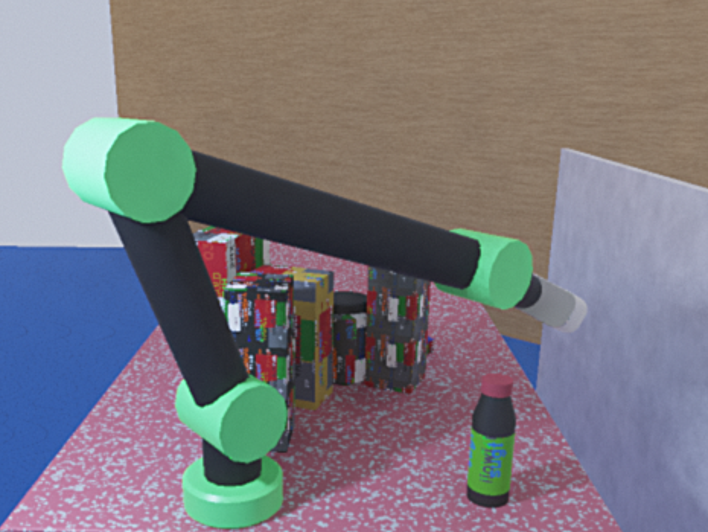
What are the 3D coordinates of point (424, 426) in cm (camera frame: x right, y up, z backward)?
(8.6, -19.9, -89.3)

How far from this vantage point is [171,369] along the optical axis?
105.1cm

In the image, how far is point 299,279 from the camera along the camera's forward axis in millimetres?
899

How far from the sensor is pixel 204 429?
2.148ft

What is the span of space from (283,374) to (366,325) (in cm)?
22.8

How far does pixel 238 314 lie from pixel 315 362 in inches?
6.68

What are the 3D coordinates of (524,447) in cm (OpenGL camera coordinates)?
(19.9, -21.2, -84.6)

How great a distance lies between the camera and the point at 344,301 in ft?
3.267

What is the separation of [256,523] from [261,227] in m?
0.283

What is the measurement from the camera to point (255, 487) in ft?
2.225

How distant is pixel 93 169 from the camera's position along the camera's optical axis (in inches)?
21.07

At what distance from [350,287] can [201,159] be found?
940 mm

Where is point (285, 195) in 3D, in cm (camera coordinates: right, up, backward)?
(-6.0, 6.0, -63.2)

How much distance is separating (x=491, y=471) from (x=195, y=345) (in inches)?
12.45

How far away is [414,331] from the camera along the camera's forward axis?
3.178 ft

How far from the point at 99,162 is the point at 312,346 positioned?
0.440 meters

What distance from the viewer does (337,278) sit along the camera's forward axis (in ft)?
5.199

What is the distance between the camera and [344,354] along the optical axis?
99.2cm
